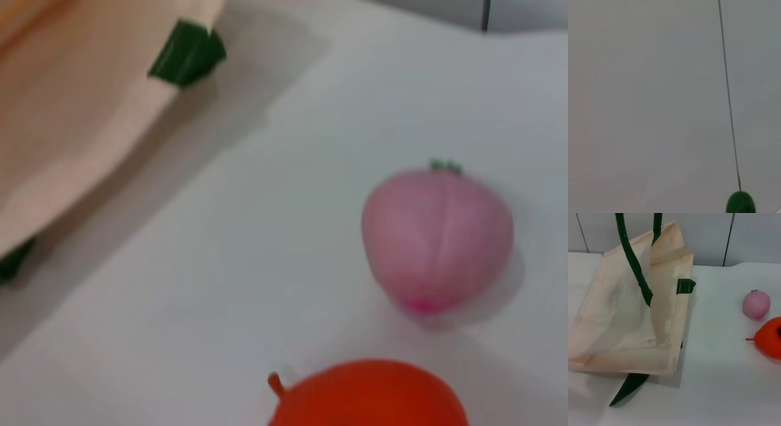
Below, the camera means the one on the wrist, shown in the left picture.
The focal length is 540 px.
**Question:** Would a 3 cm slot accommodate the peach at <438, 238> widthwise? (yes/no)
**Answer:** No

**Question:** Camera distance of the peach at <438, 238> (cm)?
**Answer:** 22.3 cm

